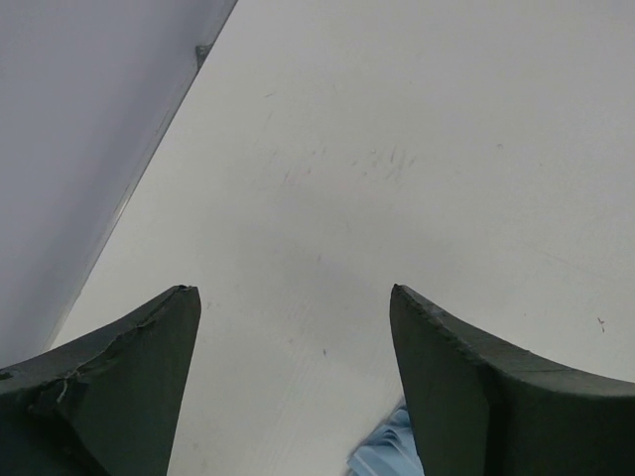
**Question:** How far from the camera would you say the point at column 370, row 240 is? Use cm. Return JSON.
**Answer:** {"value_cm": 43.2}

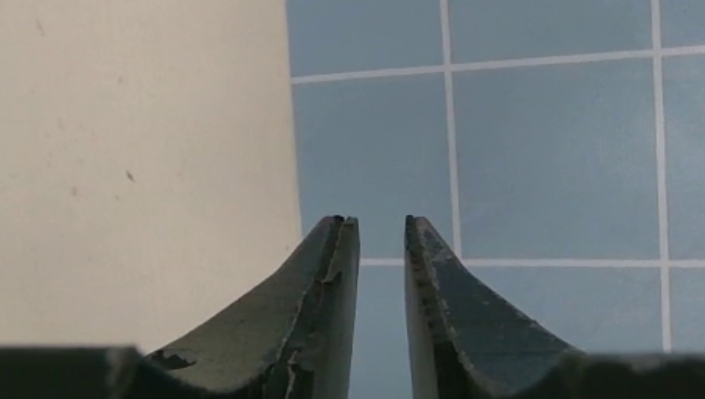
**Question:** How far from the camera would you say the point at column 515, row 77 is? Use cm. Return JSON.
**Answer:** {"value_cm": 27.0}

